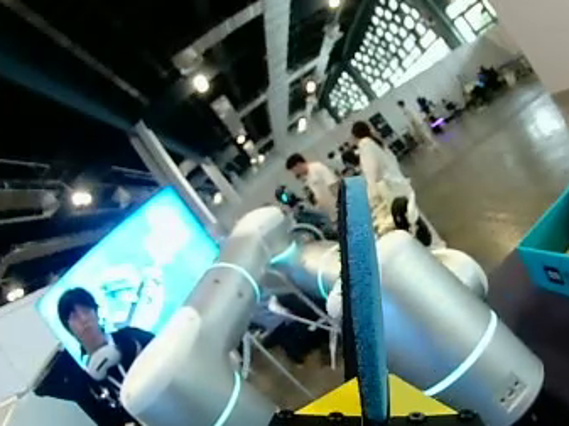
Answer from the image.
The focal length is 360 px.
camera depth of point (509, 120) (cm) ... 520.7
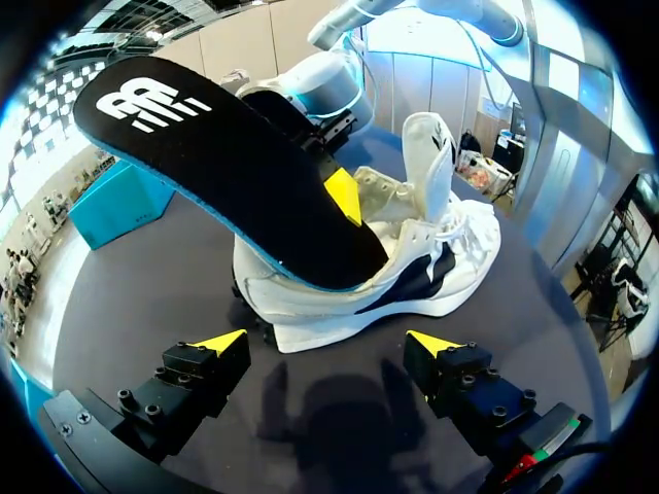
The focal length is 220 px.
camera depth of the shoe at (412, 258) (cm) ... 14.1
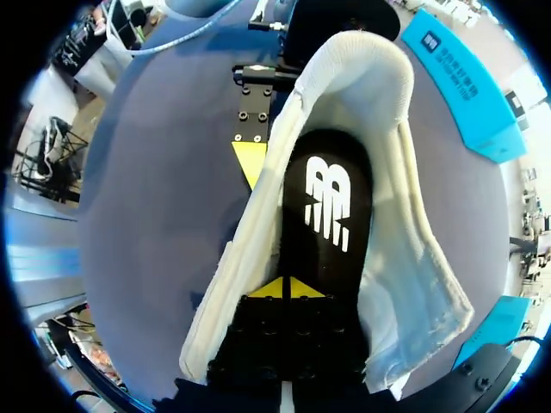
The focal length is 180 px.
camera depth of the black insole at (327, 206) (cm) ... 11.3
